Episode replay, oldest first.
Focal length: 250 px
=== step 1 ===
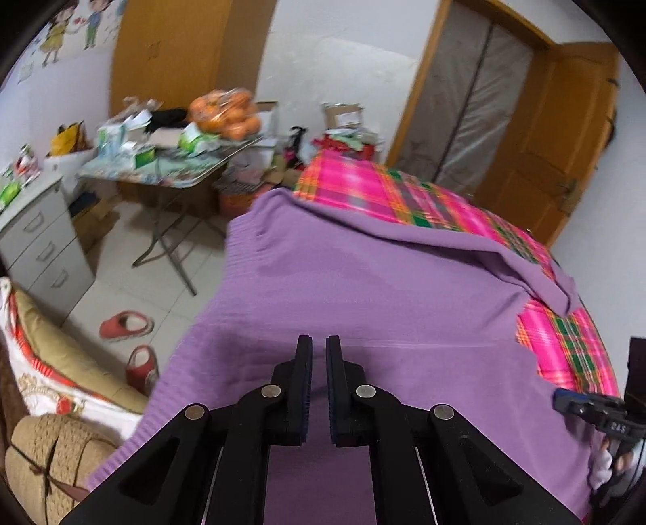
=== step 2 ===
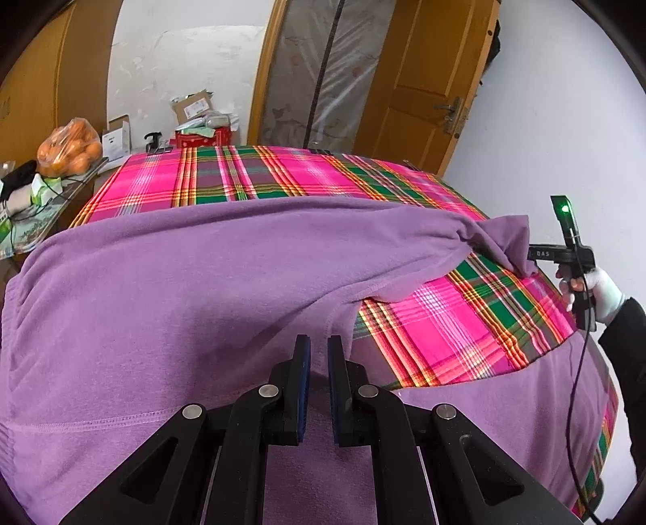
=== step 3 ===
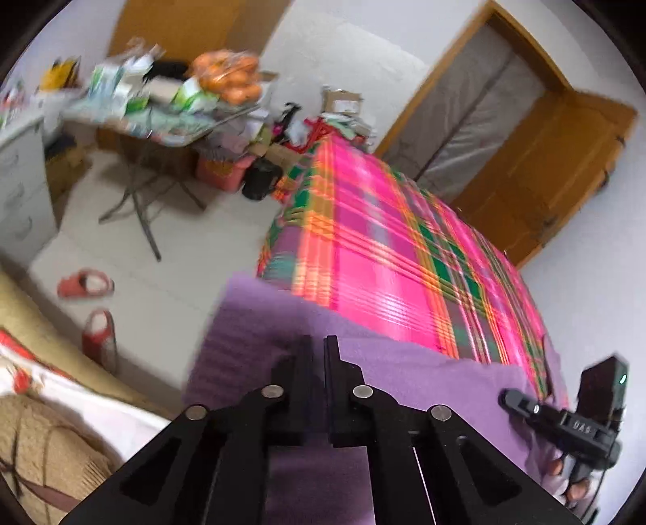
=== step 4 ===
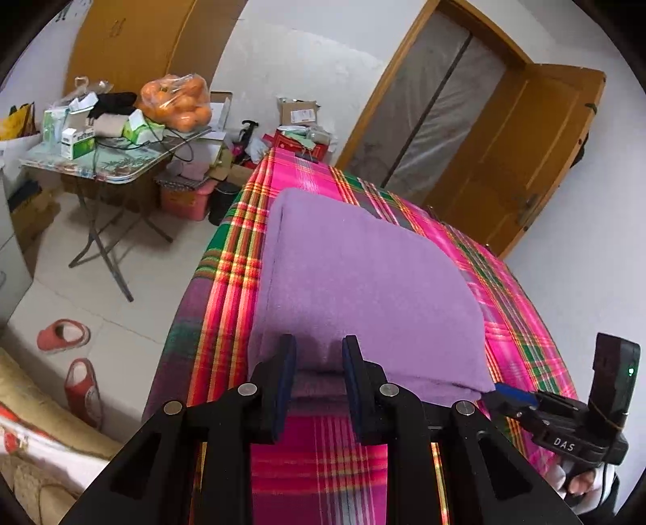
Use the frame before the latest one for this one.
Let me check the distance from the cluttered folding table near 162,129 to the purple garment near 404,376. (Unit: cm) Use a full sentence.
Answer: Going straight from the cluttered folding table near 162,129 to the purple garment near 404,376 covers 67.9 cm.
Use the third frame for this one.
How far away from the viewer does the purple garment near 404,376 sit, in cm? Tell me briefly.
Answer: The purple garment near 404,376 sits 14.5 cm from the camera.
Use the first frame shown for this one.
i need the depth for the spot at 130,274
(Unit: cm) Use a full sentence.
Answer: The z-distance from the camera to the spot at 130,274 is 94.4 cm.
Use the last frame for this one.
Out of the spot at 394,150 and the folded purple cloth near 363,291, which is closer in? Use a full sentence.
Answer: Between the spot at 394,150 and the folded purple cloth near 363,291, the one that comes first in depth is the folded purple cloth near 363,291.
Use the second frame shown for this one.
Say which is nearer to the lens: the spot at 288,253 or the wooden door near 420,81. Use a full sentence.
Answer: Of the spot at 288,253 and the wooden door near 420,81, the camera is closer to the spot at 288,253.
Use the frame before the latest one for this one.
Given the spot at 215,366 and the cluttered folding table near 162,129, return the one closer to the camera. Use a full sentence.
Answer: Of the spot at 215,366 and the cluttered folding table near 162,129, the camera is closer to the spot at 215,366.
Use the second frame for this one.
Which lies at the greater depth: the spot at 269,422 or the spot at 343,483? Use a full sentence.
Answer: Between the spot at 269,422 and the spot at 343,483, the more distant from the lens is the spot at 343,483.
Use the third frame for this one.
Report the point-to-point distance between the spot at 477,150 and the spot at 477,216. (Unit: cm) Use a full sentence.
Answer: The straight-line distance between the spot at 477,150 and the spot at 477,216 is 59.9 cm.
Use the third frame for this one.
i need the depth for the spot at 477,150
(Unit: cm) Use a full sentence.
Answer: The distance from the camera to the spot at 477,150 is 150.7 cm.
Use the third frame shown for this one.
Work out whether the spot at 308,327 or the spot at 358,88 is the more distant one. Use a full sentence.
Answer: Measured from the camera, the farther of the spot at 308,327 and the spot at 358,88 is the spot at 358,88.
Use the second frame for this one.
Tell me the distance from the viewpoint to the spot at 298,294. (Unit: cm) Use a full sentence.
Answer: In camera coordinates, the spot at 298,294 has a depth of 16.7 cm.
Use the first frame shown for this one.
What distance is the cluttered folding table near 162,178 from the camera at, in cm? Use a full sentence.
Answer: Measured from the camera, the cluttered folding table near 162,178 is 53.2 cm away.
